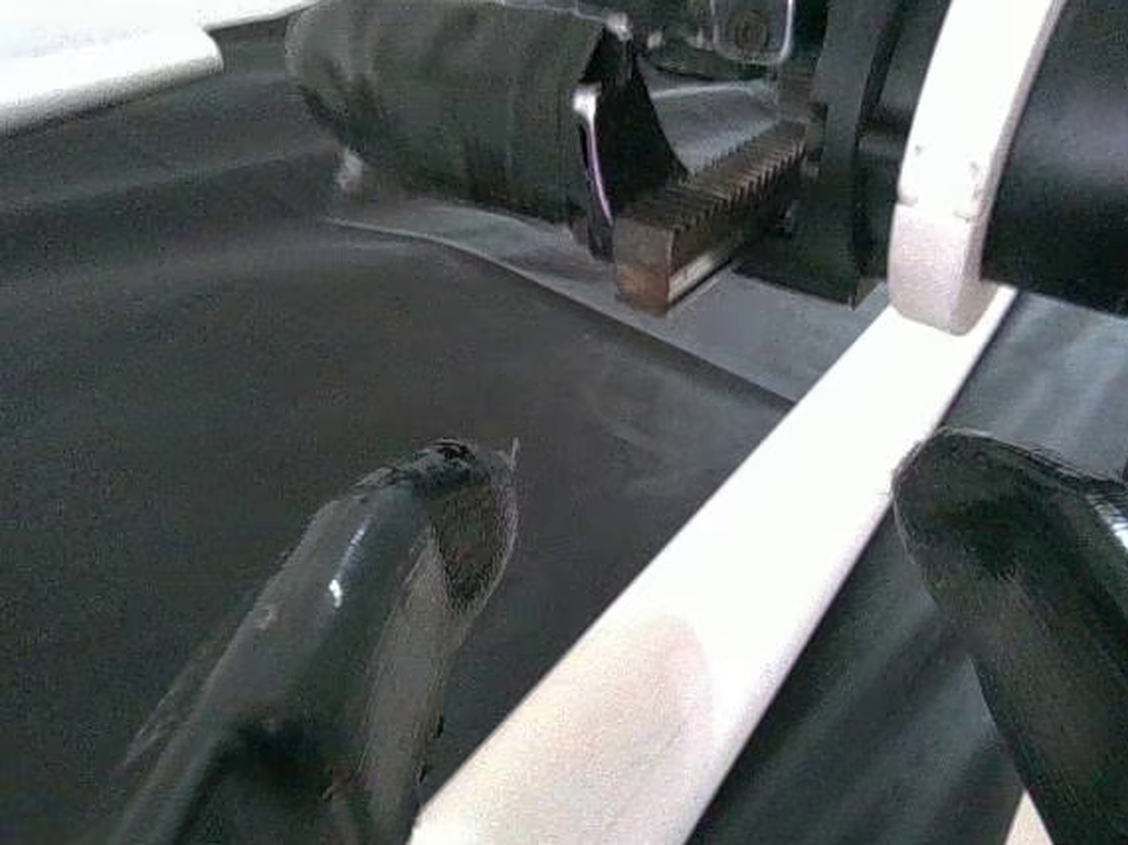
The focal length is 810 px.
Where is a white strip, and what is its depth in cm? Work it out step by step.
Pixel: (1010, 2)
Edges: (913, 120), (1009, 146)
Apparent span = √((1009 − 913)² + (146 − 120)²) = 99 px
Physical span ≈ 1.1 cm
Depth = focal length × physical span / apparent span = 810 × 1.1 / 99 = 9.0 cm
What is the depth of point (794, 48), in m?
0.109
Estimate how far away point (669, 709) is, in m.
0.174
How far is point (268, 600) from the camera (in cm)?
6.4
